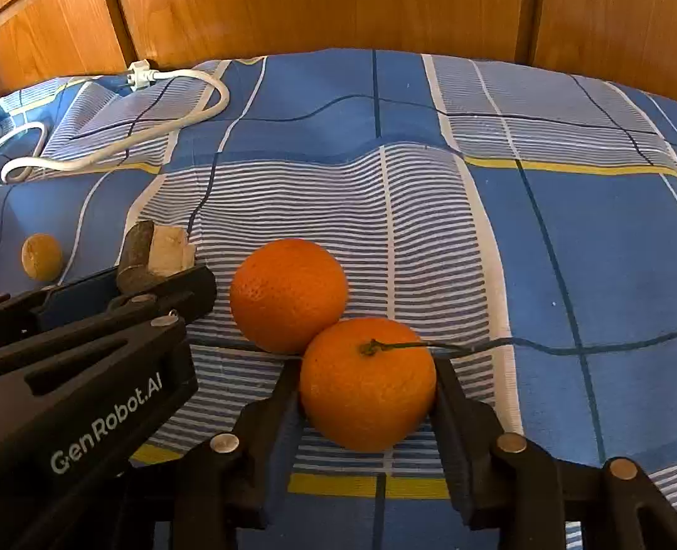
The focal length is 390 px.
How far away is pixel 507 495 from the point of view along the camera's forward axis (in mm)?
62

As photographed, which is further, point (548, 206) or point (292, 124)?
point (292, 124)

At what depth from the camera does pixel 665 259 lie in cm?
13.3

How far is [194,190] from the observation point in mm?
190

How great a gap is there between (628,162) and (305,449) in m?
0.230

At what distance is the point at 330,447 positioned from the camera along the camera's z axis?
11.0 centimetres

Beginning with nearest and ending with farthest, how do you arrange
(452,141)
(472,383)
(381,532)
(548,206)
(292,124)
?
(381,532), (472,383), (548,206), (452,141), (292,124)

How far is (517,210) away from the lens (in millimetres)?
162

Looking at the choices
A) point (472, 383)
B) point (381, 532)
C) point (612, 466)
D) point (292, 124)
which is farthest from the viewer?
point (292, 124)

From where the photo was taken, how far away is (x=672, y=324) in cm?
11.4

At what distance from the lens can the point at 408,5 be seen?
264 millimetres

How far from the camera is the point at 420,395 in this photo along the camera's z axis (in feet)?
0.313

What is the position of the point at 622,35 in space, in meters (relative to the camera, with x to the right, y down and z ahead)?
(0.263, -0.227, 0.236)

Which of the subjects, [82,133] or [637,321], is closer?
[637,321]

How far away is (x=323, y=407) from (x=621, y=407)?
0.334ft

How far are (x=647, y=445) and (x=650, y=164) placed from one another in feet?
0.579

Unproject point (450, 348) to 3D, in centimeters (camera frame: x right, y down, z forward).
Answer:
(3.7, 2.5, 12.3)

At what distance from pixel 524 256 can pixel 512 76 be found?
0.188m

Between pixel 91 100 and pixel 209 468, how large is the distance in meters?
0.368

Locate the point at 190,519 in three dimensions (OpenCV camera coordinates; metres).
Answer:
(-0.027, 0.044, 0.056)

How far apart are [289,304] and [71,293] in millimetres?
84

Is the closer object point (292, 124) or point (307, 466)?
point (307, 466)

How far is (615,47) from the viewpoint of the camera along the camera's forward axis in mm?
249
